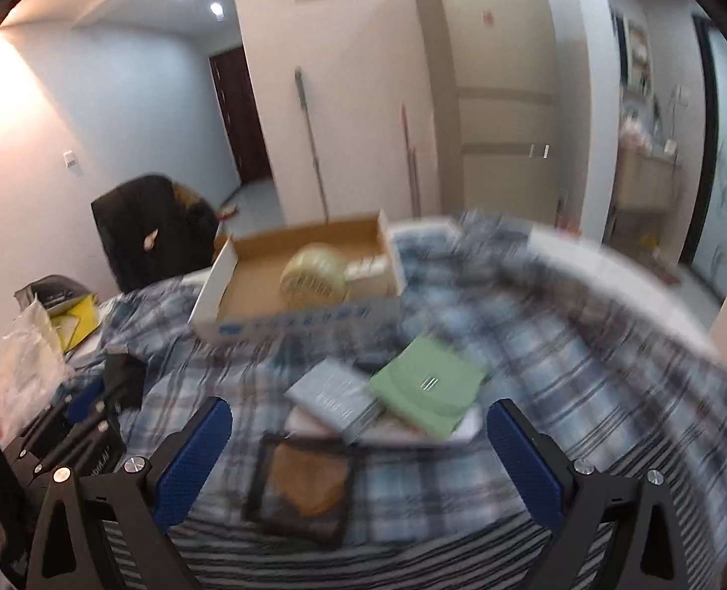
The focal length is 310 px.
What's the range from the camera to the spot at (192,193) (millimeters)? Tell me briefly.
The spot at (192,193) is at a depth of 1314 millimeters.
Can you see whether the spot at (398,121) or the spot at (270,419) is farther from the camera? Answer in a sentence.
Of the two, the spot at (398,121) and the spot at (270,419), the farther is the spot at (398,121).
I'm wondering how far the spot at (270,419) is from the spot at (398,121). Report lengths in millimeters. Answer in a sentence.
As the crow flies, the spot at (398,121) to the spot at (270,419) is 1637 millimeters.
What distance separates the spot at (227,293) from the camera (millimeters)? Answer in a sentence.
Seen from the camera, the spot at (227,293) lies at a depth of 406 millimeters.
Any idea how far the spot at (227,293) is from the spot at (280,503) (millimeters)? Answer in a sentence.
The spot at (227,293) and the spot at (280,503) are 305 millimeters apart.
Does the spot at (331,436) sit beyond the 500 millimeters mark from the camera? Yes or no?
No
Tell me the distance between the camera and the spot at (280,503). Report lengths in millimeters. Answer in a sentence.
In camera coordinates, the spot at (280,503) has a depth of 180 millimeters.
